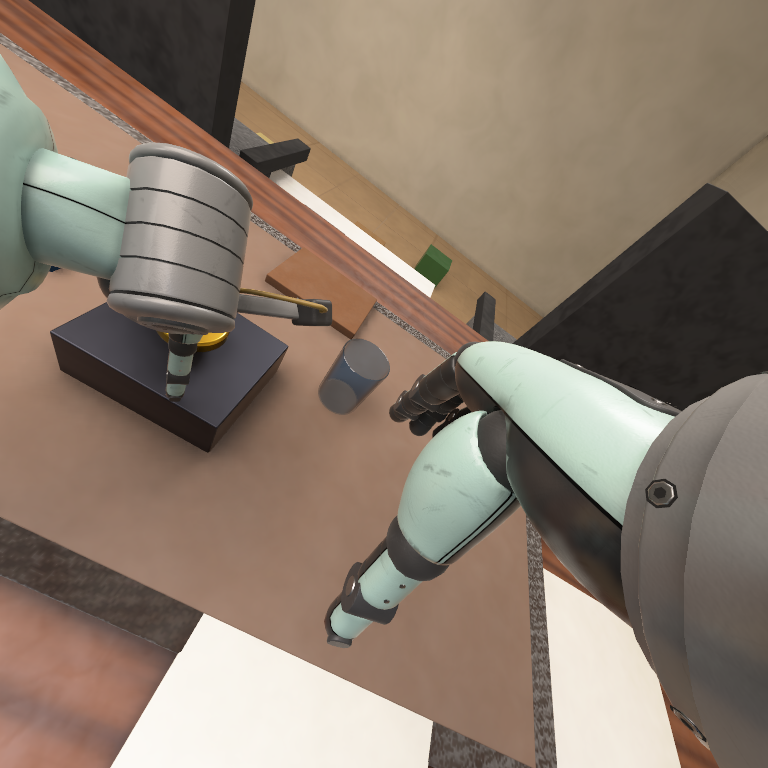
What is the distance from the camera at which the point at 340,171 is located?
305.4cm

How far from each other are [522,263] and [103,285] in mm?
3769

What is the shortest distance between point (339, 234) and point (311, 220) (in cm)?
7.3

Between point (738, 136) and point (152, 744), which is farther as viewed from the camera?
point (738, 136)

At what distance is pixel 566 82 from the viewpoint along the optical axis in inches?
97.91

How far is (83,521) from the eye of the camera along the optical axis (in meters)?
0.287

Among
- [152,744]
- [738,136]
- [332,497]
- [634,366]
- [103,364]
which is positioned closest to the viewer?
[152,744]

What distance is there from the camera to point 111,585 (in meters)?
0.275

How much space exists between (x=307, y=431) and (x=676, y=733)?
2.364 ft

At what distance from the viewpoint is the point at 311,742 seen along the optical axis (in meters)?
0.283

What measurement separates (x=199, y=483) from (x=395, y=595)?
31.1cm

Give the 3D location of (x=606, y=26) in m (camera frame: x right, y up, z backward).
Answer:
(1.530, 2.459, -2.267)

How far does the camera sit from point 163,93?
2.776ft

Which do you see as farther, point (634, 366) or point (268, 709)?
point (634, 366)

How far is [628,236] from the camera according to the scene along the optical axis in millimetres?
2989

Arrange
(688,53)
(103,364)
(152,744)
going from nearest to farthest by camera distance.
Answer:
(152,744) < (103,364) < (688,53)

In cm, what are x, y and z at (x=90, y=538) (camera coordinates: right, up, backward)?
(-25.2, -13.3, -28.3)

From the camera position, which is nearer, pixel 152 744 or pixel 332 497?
pixel 152 744

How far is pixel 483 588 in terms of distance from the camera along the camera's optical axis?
453 mm

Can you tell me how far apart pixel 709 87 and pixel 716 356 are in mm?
2903

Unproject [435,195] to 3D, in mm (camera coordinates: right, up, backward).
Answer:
(501, 1834, -3207)

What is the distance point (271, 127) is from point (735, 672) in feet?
12.149

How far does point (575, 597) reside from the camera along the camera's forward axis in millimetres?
534
